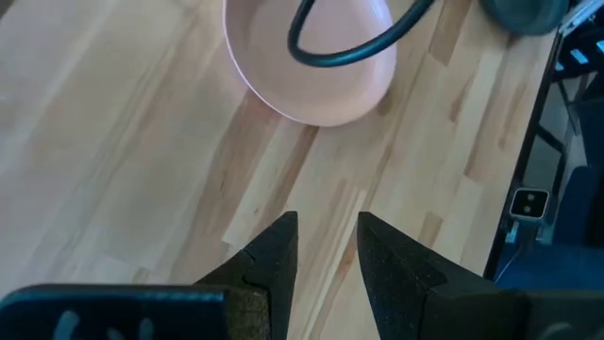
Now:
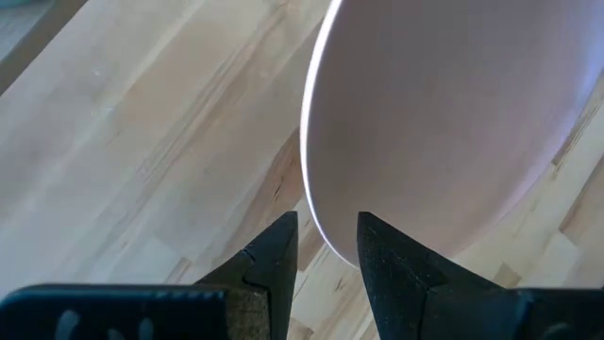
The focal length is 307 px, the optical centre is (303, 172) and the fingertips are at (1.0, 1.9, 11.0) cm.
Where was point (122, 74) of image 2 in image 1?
[39, 88]
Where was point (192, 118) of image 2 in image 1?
[124, 127]
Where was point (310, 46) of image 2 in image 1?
[227, 45]
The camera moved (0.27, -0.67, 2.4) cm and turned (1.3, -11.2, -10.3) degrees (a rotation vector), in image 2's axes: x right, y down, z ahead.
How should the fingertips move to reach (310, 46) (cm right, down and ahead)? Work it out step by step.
In image 1: (227, 45)
Lens distortion: small
Corrected for the turn = (227, 45) rotated by (-1.3, 11.2, 10.3) degrees = (311, 50)
Parallax in y = 50 - 46 = 4 px, too small to triangulate
Depth ~ 29.2 cm
Right of the camera = (x - centre x) * depth / focal length = (310 - 303) * 29.2 / 307 = 0.7 cm
Down from the camera = (y - centre y) * depth / focal length = (46 - 172) * 29.2 / 307 = -12.0 cm
From the fingertips = (right, down, depth) - fingertips = (0.7, -12.0, 29.2) - (1.0, 1.9, 11.0) = (-0.3, -13.9, 18.2) cm
If I closed now, would that point be between the fingertips? no
